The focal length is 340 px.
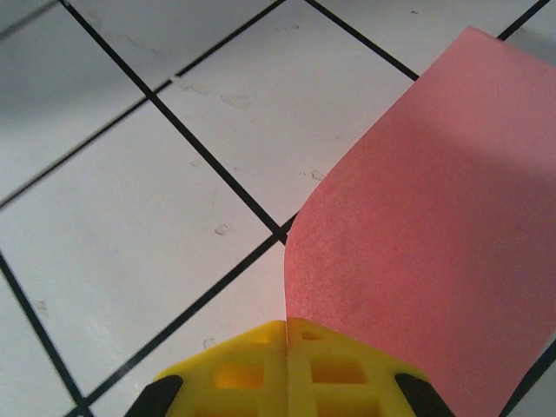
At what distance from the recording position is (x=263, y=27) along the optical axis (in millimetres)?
183

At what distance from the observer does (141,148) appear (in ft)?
0.541

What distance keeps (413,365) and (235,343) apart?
7.7cm

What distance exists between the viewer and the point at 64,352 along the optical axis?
0.136 meters

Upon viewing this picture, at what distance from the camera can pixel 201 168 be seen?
0.158m

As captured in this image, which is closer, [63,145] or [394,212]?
[394,212]

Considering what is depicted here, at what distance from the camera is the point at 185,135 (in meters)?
0.165

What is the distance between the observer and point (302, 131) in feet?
0.526

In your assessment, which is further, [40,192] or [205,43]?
[205,43]

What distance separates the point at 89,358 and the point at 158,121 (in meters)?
0.110

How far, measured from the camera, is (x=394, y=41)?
0.173 m

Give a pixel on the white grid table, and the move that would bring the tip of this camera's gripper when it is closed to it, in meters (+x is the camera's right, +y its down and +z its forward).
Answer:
(130, 217), offset (-0.068, -0.032, 0.060)

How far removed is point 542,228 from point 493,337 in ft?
0.158

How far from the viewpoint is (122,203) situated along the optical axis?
0.511ft

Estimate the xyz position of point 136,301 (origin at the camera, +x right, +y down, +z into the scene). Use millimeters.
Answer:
(-58, 37, 141)

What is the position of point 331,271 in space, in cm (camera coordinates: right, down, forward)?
(2.1, 2.3, 13.3)

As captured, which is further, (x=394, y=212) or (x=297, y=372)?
(x=394, y=212)

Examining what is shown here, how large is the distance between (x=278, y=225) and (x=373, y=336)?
0.186ft
